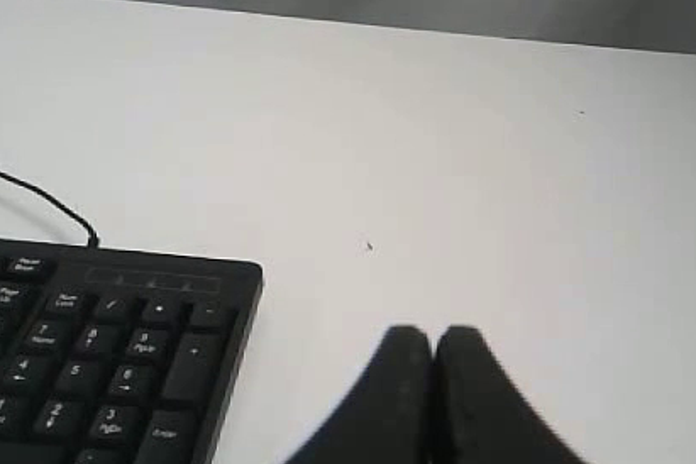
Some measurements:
How big is the gap between the gripper tips and the keyboard located at column 56, row 375? (in cm) Tell me briefly.
Right now, the keyboard located at column 56, row 375 is 24.6cm from the gripper tips.

